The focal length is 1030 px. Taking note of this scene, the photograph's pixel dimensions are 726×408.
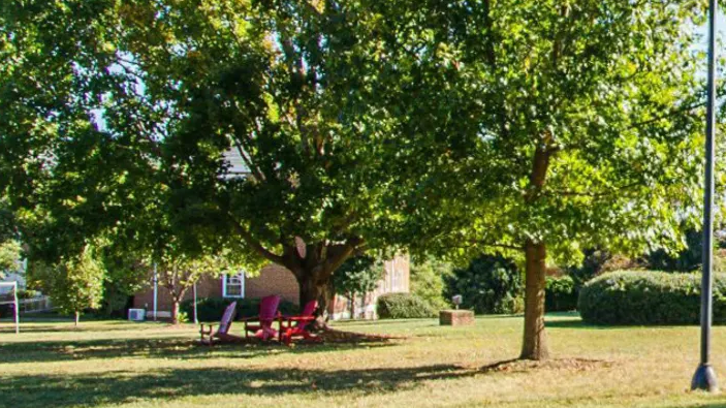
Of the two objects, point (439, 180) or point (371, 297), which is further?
point (371, 297)

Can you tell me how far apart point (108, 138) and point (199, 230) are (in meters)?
2.95

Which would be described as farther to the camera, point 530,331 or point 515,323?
point 515,323

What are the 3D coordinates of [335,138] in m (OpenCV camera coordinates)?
(-0.60, -1.42, 22.41)

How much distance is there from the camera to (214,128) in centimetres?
2253

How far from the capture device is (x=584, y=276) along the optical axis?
4560 centimetres

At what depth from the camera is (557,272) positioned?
49599mm

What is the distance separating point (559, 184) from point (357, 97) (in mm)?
3577

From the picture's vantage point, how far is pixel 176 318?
136 feet

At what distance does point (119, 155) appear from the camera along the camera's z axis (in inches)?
925

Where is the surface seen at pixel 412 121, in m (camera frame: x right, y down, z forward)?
(0.69, -1.16, 14.36)

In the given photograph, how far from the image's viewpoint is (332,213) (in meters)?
23.3

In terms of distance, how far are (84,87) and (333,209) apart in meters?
6.51

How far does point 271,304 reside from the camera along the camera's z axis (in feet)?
83.9

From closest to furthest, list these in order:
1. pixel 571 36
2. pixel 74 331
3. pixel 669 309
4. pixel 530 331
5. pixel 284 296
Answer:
1. pixel 571 36
2. pixel 530 331
3. pixel 669 309
4. pixel 74 331
5. pixel 284 296

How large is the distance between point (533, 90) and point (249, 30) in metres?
10.9

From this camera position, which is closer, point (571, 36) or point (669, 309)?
point (571, 36)

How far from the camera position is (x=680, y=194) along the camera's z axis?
1474cm

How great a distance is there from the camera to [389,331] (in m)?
30.7

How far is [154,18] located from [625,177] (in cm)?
1220

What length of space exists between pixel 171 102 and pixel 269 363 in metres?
7.55

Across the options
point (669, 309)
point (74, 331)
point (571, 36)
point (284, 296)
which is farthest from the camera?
point (284, 296)

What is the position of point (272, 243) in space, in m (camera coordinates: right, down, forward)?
(-2.19, 0.94, 25.05)
